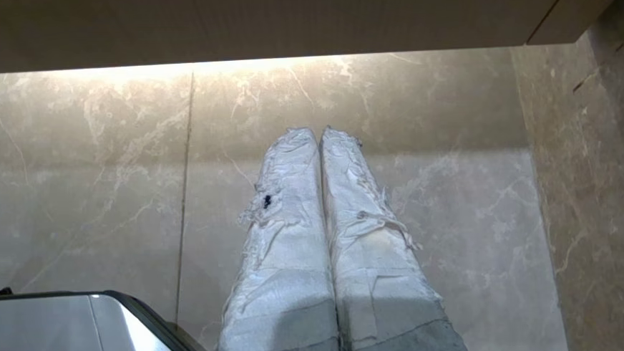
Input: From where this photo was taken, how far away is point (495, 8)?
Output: around 49.8 centimetres
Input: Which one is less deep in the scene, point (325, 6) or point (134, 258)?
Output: point (325, 6)
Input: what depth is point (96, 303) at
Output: around 46.3 centimetres
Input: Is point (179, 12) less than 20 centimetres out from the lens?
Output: no
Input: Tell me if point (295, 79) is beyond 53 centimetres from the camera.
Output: yes
